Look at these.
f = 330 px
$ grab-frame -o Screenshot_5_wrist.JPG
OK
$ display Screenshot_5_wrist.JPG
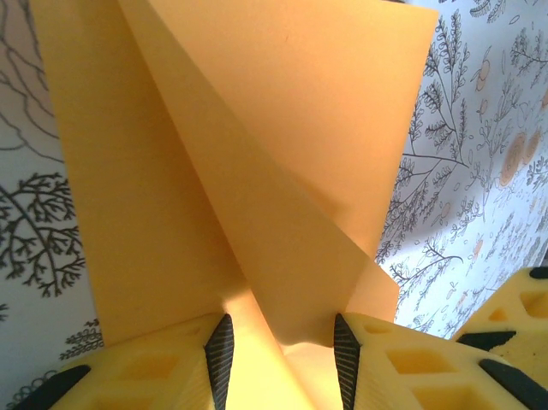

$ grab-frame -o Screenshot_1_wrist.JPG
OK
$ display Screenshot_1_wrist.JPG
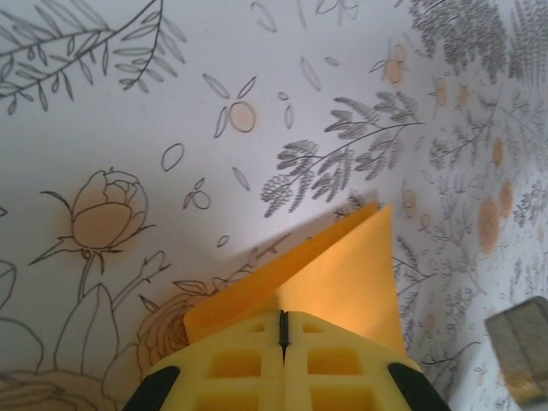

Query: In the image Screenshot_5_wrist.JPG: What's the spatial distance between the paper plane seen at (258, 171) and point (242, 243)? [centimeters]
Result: I get 1.9 centimetres.
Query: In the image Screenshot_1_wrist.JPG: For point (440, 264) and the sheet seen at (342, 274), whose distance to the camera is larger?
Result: I think point (440, 264).
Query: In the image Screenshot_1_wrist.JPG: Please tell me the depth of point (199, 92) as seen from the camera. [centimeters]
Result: Roughly 9.1 centimetres.
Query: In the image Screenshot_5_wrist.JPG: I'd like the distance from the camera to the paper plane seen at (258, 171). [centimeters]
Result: It's 7.7 centimetres away.
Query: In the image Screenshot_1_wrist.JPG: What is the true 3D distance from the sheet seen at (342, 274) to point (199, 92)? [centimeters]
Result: 8.0 centimetres
